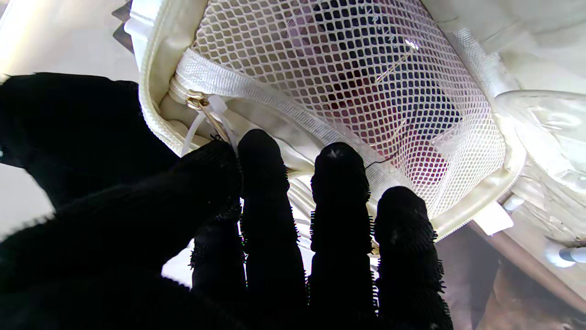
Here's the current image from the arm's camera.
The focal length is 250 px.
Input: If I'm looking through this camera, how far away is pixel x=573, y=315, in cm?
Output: Close to 45.3 cm.
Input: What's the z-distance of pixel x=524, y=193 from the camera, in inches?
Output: It's roughly 8.7 in from the lens.
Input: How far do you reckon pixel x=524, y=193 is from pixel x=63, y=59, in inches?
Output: I get 38.0 in.
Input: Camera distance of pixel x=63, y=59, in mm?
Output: About 652 mm.
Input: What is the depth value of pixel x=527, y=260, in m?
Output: The depth is 0.467 m.
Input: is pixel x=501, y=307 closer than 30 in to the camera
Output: Yep.
